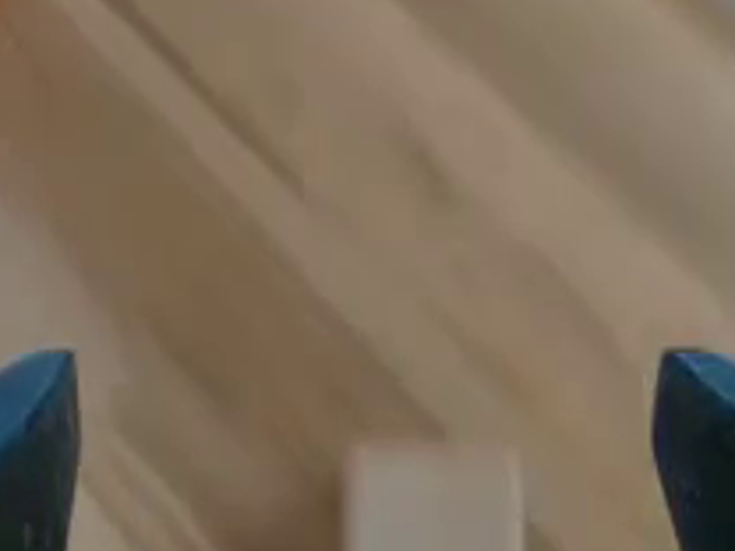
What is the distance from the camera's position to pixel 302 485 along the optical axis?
0.229 m

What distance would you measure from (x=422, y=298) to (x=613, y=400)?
0.142 ft

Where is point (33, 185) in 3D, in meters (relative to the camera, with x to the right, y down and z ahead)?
(-0.072, -0.019, 0.240)

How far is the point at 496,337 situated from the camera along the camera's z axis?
241 mm

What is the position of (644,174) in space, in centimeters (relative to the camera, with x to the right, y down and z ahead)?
(5.9, -2.2, 25.3)

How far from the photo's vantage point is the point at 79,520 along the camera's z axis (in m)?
0.223

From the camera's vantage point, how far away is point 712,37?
10.39 inches

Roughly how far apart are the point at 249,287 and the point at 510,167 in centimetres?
6.2

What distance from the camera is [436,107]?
0.831ft

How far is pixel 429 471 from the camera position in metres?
0.232

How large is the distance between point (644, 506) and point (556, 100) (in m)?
0.088

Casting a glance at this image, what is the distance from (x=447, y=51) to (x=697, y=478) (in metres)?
0.171

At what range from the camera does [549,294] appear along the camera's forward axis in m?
0.244

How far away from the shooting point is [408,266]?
243 millimetres

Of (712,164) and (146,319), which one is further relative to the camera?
(712,164)

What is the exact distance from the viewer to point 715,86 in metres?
0.261

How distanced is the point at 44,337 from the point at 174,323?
0.088 feet

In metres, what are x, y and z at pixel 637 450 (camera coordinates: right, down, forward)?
(0.053, 0.034, 0.237)

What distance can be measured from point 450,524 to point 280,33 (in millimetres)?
112

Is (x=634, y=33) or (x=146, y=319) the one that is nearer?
(x=146, y=319)
